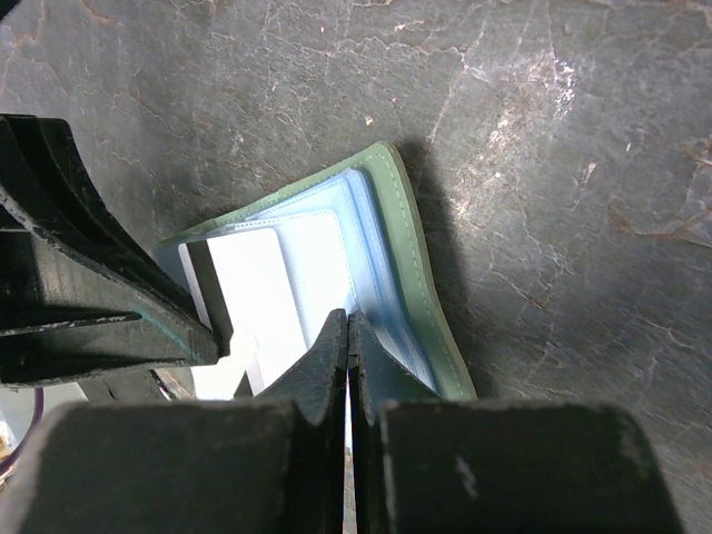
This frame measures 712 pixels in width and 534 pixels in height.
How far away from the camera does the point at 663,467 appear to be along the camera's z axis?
10.8 centimetres

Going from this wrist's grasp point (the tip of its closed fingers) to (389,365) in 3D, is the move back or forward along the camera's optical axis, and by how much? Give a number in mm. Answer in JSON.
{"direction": "back", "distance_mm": 53}

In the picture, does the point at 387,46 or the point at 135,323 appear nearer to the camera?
the point at 387,46

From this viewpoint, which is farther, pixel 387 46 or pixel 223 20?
pixel 223 20

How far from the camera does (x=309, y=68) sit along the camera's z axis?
146 millimetres

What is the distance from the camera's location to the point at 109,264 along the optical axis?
0.560 feet

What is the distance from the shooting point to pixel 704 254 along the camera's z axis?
3.66 inches

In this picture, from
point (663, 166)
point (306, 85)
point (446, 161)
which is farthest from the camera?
point (306, 85)

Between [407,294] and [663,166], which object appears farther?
[407,294]

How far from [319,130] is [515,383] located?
10.3 cm

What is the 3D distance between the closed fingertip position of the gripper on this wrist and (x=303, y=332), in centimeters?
2.9

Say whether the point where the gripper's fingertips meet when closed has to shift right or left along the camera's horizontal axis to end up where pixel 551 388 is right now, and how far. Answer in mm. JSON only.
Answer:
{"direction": "right", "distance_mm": 57}

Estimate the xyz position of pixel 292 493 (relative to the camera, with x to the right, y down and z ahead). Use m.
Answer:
(-0.006, 0.020, 0.038)

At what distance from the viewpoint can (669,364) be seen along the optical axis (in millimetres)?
102

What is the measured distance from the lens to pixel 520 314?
122 millimetres

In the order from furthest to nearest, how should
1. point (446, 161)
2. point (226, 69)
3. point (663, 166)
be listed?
point (226, 69)
point (446, 161)
point (663, 166)

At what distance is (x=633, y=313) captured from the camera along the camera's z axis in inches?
4.10

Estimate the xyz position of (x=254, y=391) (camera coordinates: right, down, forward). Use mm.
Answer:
(-44, 54, 193)

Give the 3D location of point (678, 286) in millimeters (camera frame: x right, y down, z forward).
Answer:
(73, 4, 97)

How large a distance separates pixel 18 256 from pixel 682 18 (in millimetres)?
213

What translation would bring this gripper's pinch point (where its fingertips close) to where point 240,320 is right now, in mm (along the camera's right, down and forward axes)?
(-46, 5, 35)

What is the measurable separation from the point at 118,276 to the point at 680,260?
18.1 centimetres

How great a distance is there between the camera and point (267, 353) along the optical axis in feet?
0.60

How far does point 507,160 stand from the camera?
0.373 ft

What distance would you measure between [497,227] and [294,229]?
7.3 cm

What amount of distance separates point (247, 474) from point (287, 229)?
5.31 inches

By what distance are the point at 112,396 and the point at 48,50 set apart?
0.24 m
